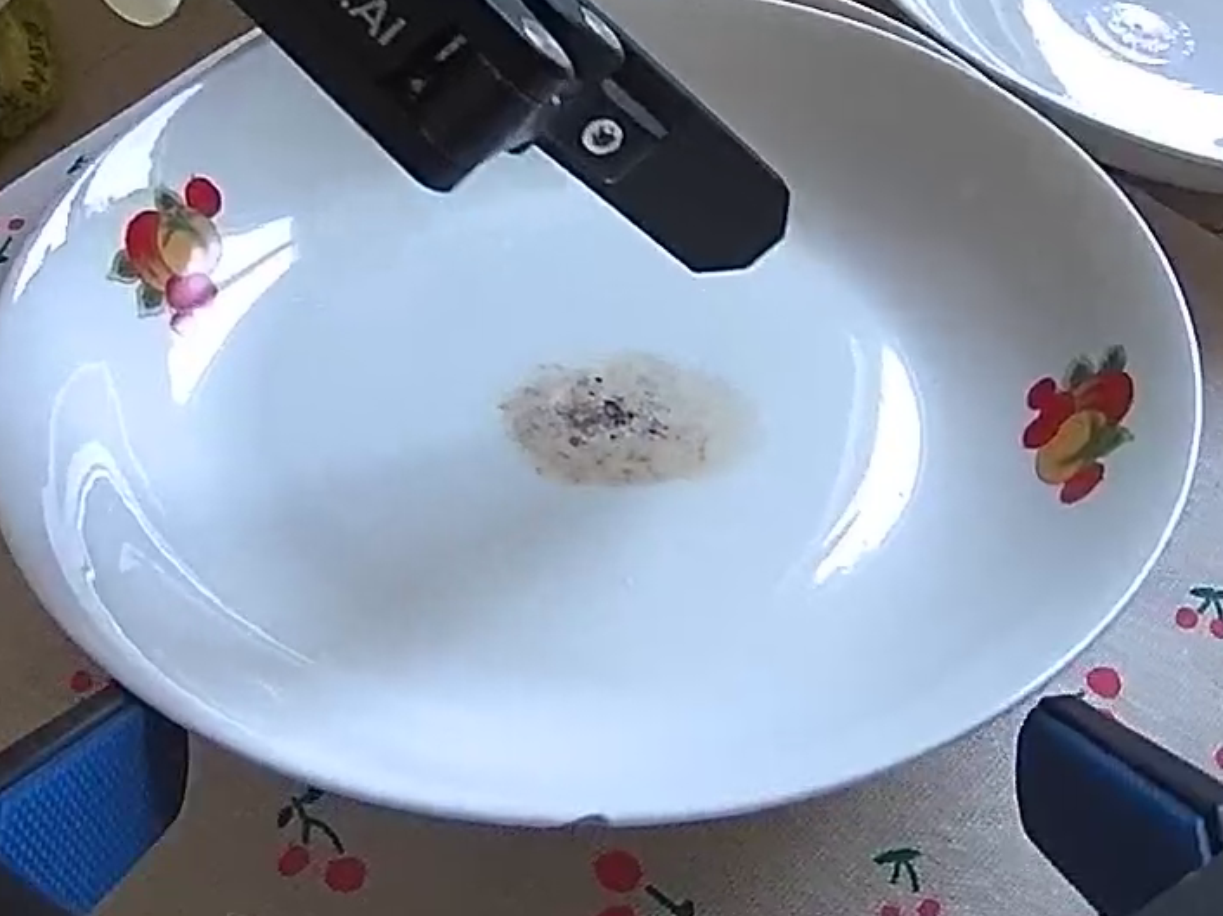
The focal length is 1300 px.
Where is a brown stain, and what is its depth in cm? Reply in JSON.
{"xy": [615, 423], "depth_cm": 16.6}
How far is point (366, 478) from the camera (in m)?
0.156
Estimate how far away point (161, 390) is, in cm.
15.4
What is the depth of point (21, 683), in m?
0.192
